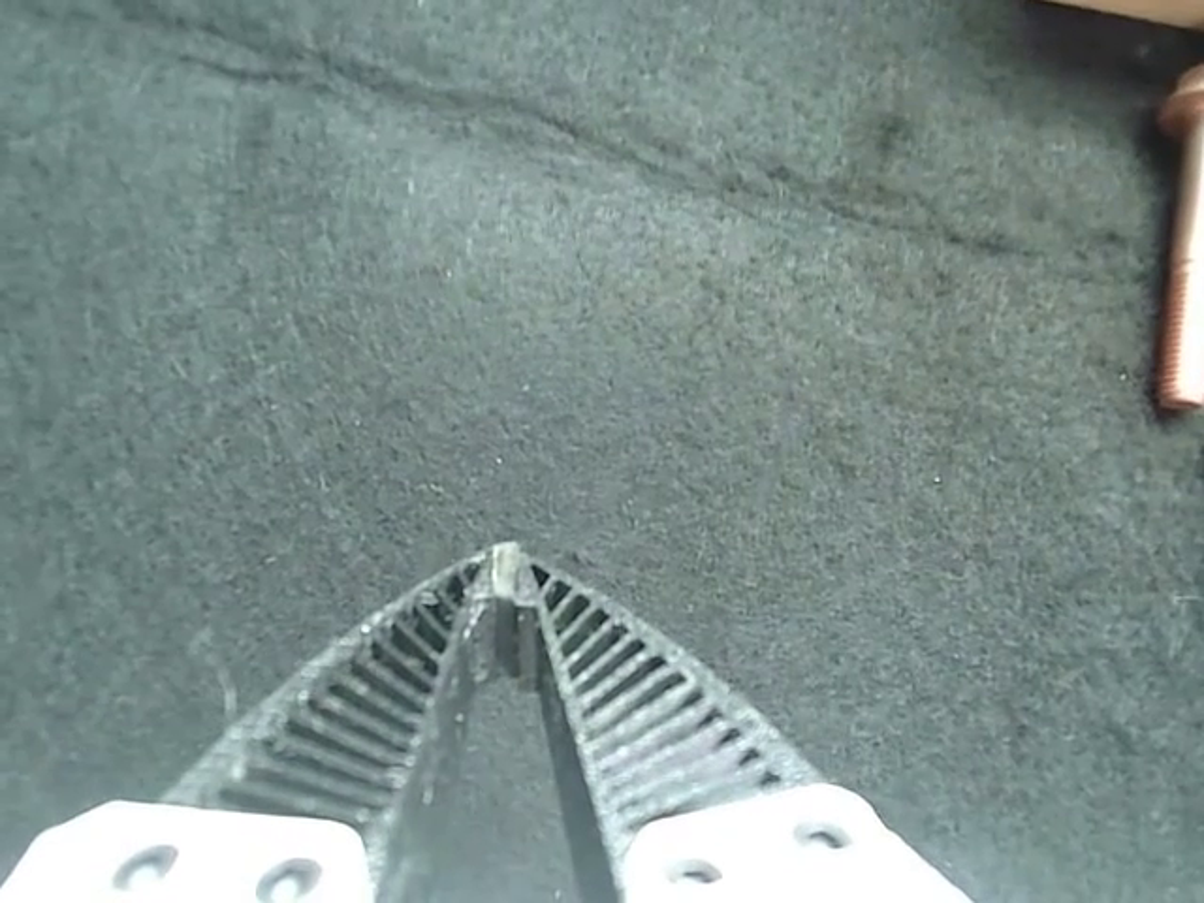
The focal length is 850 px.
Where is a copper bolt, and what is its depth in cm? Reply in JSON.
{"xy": [1180, 117], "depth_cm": 17.6}
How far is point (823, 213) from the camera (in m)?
0.171
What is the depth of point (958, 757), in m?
0.153
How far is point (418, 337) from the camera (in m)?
0.155
